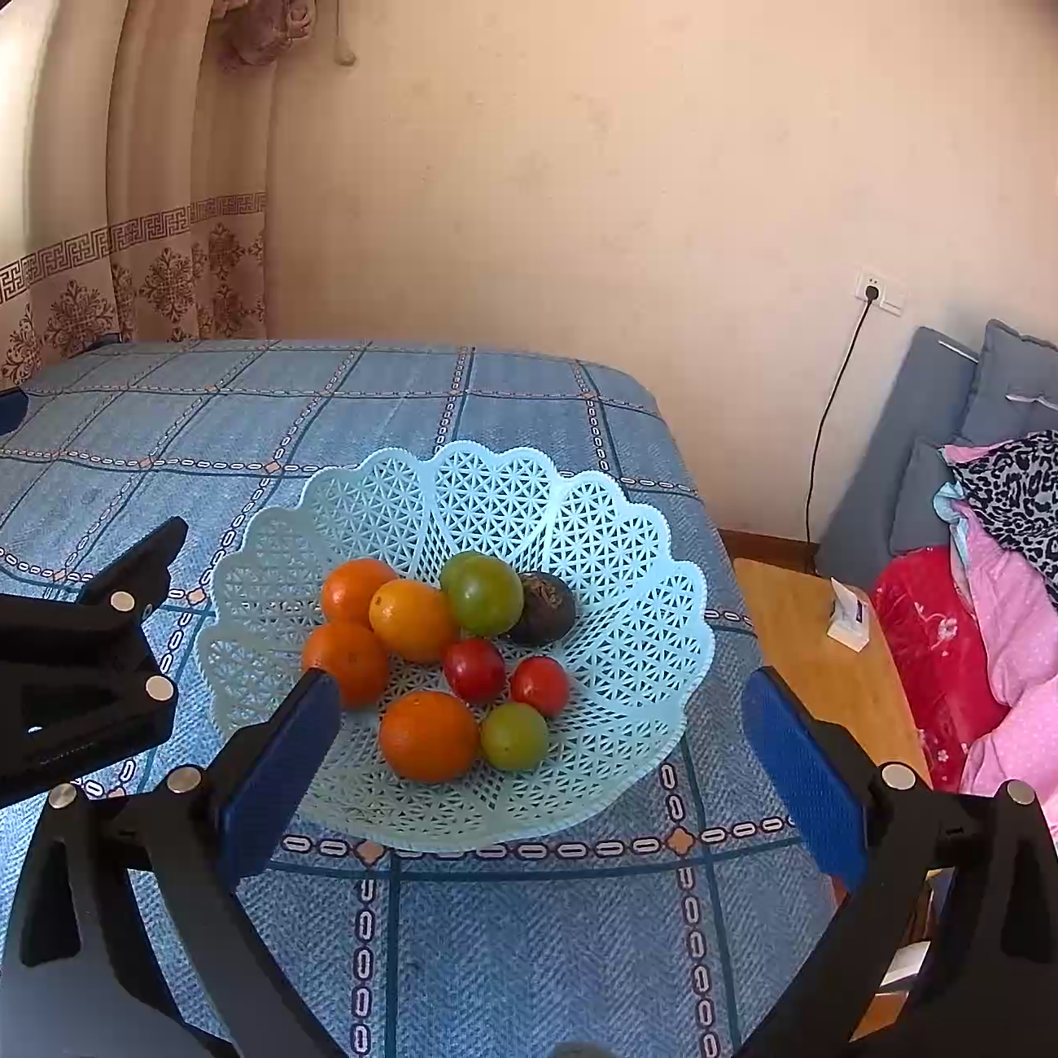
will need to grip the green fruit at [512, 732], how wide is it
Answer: About 2.5 centimetres.
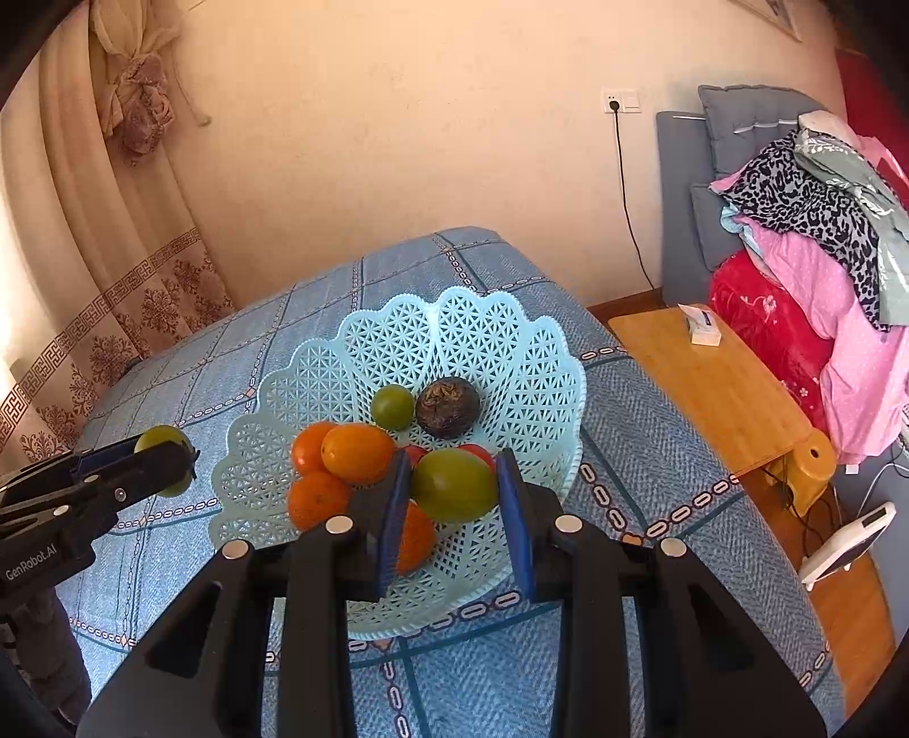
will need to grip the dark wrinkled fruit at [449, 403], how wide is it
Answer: About 3.7 centimetres.
